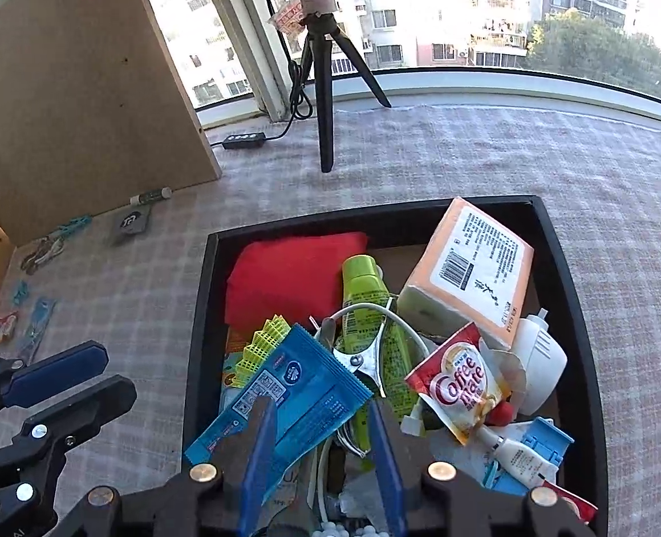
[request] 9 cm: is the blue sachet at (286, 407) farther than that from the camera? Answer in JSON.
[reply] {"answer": true}
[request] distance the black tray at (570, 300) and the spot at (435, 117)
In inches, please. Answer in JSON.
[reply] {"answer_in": 12.1}
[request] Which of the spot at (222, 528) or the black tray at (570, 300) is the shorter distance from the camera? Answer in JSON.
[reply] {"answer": "spot at (222, 528)"}
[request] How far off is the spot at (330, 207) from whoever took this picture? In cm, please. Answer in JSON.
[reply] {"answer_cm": 37.8}
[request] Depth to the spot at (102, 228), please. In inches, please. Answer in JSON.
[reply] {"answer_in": 18.2}
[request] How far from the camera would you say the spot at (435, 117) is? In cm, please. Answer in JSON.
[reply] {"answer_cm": 43.0}
